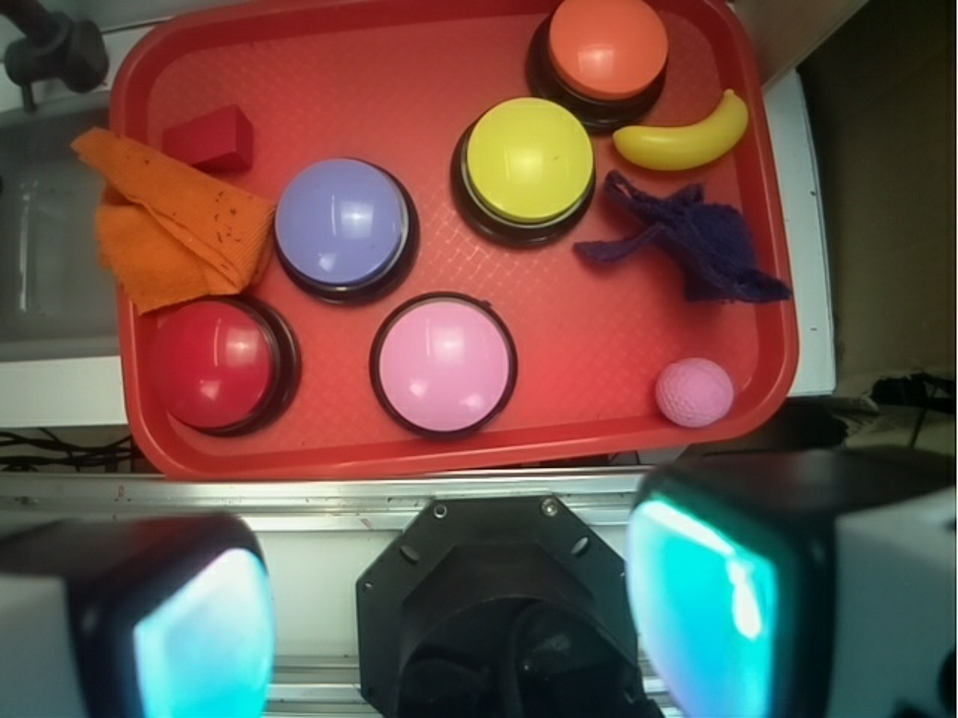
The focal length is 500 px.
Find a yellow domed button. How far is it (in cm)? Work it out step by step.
Position in the image: (524, 166)
Opposite edges: (461, 166), (593, 166)
Size in the image = 593 - 461 = 132 px
Physical size: about 7.5 cm
Depth = focal length * physical size / size in the image = 500 * 7.5 / 132 = 28.4 cm
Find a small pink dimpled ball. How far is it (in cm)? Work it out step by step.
Position in the image: (696, 392)
Opposite edges: (678, 360), (709, 423)
Size in the image = sqrt((709 - 678)^2 + (423 - 360)^2) = 70 px
Physical size: about 4.1 cm
Depth = focal length * physical size / size in the image = 500 * 4.1 / 70 = 29.3 cm
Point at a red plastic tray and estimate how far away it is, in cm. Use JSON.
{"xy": [451, 68], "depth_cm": 31.3}
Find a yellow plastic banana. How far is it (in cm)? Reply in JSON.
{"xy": [687, 138], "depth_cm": 28.8}
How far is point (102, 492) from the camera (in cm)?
29.8
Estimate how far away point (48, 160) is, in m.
0.319
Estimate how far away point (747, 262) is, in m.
0.265
